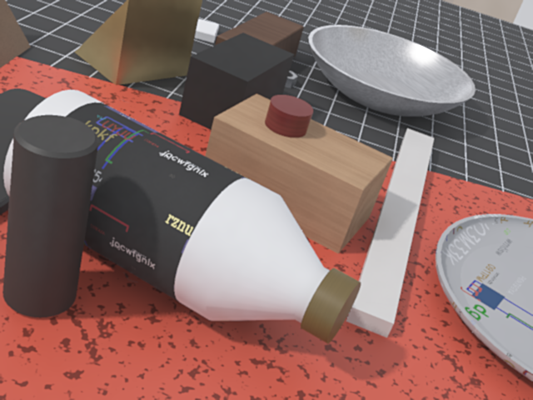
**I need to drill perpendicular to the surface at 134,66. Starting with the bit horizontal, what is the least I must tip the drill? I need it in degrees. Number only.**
0

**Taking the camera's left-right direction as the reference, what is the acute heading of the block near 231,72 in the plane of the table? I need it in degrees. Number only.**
64

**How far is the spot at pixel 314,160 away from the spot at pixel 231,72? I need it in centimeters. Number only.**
10.5

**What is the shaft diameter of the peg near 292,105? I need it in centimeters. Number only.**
2.5

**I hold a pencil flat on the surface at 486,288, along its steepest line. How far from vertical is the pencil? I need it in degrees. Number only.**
90

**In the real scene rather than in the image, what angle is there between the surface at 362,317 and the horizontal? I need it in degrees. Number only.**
90

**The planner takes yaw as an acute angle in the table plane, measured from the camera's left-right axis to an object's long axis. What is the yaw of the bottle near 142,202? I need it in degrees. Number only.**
29

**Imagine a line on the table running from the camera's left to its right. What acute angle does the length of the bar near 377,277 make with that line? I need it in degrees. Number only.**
73

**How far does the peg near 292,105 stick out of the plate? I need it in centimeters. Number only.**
1.4

